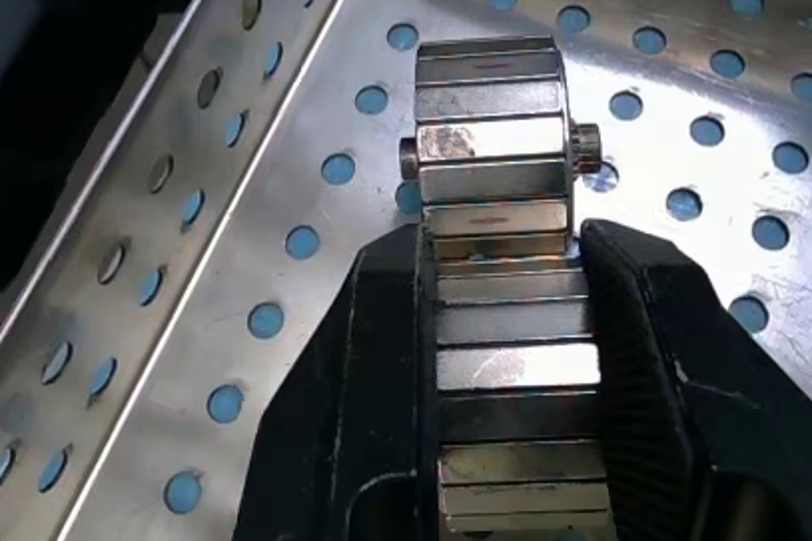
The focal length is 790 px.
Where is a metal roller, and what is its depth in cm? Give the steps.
Pixel: (493, 128)
Opposite edges: (495, 38), (518, 528)
Size in pixels = √((518 - 495)² + (528 - 38)²) = 491 px
Actual size ≈ 6.0 cm
Depth = focal length · actual size / size in pixels = 790 · 6.0 / 491 = 9.7 cm
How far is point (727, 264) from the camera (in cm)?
13.1
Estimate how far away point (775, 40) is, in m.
0.145
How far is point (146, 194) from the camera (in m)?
0.123
